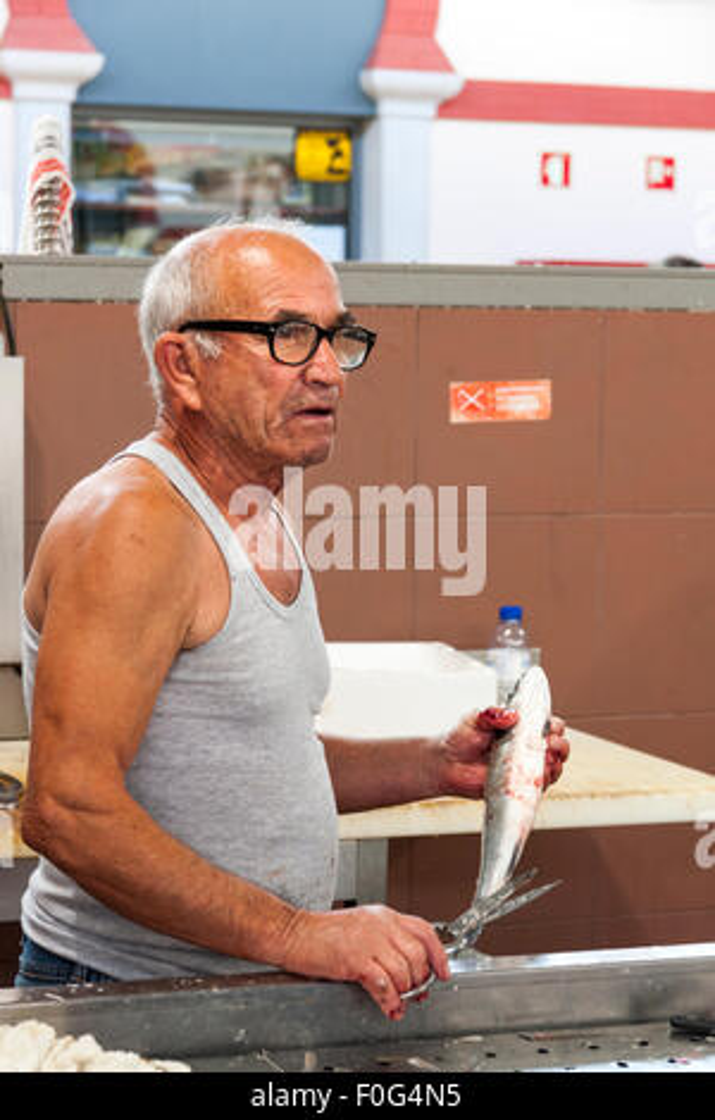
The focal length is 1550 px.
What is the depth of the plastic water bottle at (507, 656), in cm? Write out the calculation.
Endpoints: (518, 605), (503, 706)
True size ≈ 21.8 cm
Apparent size = sqrt((518 - 503)^2 + (706 - 605)^2) = 102 px
Distance = focal length * true size / apparent size = 1550 * 21.8 / 102 = 331.3 cm
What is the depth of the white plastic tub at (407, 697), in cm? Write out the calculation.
Endpoints: (324, 698), (496, 697)
True size ≈ 29.1 cm
Apparent size = sqrt((496 - 324)^2 + (698 - 697)^2) = 172 px
Distance = focal length * true size / apparent size = 1550 * 29.1 / 172 = 262.2 cm
